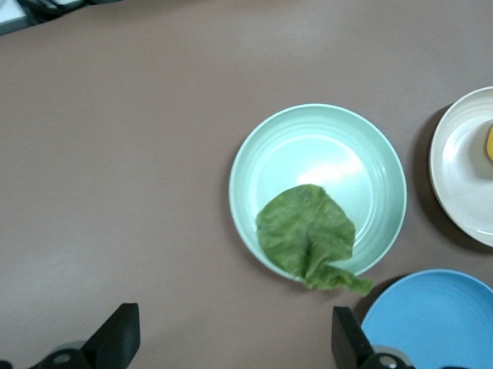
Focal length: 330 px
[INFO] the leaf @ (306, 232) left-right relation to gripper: right
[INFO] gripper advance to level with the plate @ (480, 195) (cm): 24.6
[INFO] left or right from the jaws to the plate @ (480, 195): right
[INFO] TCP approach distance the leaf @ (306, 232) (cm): 21.0
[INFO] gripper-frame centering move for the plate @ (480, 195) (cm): right 28.8 and up 4.3
